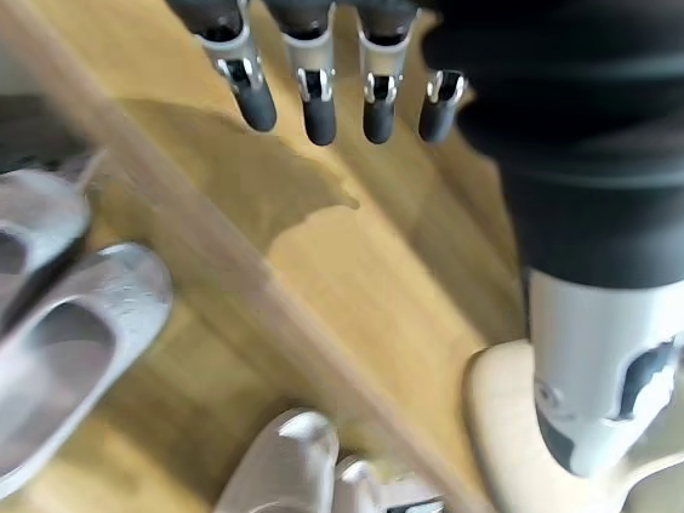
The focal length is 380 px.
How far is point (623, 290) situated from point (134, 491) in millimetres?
444

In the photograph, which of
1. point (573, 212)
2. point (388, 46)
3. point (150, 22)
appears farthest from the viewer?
point (150, 22)

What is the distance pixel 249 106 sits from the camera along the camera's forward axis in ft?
0.44

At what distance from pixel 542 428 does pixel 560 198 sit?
8.2 cm

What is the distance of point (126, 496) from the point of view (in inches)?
14.11

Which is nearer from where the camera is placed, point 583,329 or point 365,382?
point 583,329

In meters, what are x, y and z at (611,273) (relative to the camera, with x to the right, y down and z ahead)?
(0.048, 0.003, 0.064)

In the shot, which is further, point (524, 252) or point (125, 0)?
point (125, 0)

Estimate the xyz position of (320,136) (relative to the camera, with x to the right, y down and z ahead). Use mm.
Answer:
(-8, -48, 155)

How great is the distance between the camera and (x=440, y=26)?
0.205ft

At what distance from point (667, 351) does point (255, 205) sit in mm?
142

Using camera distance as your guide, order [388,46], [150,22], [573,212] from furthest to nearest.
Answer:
[150,22], [388,46], [573,212]

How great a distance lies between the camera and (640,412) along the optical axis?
0.09 meters

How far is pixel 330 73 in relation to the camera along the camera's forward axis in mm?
140

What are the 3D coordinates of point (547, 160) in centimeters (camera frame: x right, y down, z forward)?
(3.2, -1.5, 5.8)

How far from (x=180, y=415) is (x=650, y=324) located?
0.42 m

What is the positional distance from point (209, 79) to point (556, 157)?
0.521ft

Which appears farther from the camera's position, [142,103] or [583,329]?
[142,103]

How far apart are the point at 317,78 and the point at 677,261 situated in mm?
120

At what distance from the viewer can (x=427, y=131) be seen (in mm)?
160

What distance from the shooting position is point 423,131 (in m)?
0.16

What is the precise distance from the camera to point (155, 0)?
0.17 m

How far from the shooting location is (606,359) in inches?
3.05
